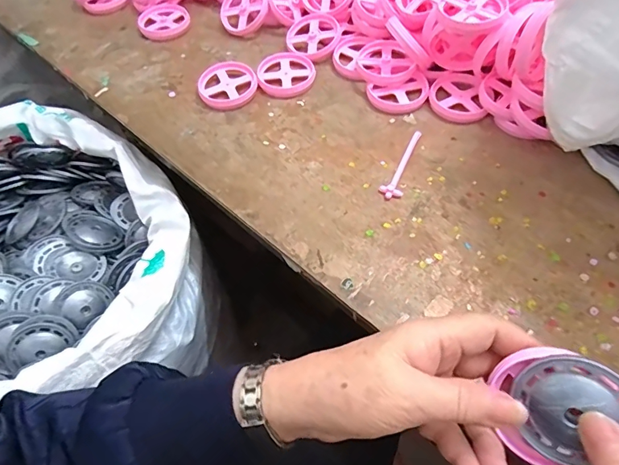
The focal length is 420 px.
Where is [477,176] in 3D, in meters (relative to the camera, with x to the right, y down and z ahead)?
(0.156, -0.052, 0.392)

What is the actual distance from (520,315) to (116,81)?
0.486m

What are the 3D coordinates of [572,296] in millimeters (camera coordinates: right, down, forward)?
(201, 49, 323)

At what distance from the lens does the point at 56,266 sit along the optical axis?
0.457 meters

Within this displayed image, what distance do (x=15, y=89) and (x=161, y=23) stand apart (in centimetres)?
40.2

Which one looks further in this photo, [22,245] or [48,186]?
[48,186]

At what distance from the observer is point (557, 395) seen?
0.214 meters

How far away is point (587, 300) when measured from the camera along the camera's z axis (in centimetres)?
32.0

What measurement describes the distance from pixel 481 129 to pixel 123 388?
38.8 cm

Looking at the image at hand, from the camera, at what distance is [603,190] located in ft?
1.215

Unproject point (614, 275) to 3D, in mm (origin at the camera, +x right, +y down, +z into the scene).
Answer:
(239, 34, 330)

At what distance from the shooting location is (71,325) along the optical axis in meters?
0.405

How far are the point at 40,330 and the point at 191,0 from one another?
1.506ft

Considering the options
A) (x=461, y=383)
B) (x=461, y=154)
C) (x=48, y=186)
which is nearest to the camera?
(x=461, y=383)

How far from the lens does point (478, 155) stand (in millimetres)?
407

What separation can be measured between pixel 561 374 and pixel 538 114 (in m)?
0.261

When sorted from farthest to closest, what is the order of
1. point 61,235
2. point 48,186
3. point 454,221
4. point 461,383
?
point 48,186 > point 61,235 > point 454,221 > point 461,383

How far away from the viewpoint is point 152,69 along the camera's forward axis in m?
0.505

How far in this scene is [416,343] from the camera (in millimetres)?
227

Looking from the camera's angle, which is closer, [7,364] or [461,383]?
[461,383]

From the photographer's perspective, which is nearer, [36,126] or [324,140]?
[324,140]

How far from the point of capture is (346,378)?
0.219 meters
